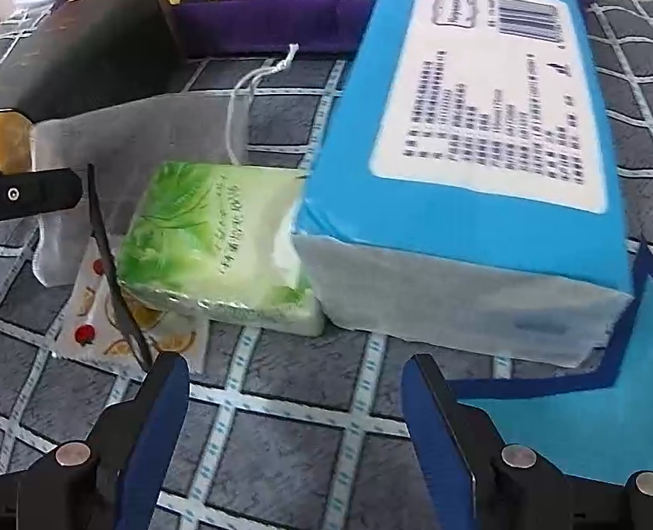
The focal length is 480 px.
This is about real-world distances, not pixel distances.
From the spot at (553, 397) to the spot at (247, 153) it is 6.5 in.
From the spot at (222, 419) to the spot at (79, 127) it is 5.3 in.
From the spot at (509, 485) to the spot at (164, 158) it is 7.4 in.
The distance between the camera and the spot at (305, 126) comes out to 8.7 in.
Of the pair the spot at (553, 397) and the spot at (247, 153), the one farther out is the spot at (247, 153).
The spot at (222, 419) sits 5.8 in from the camera.
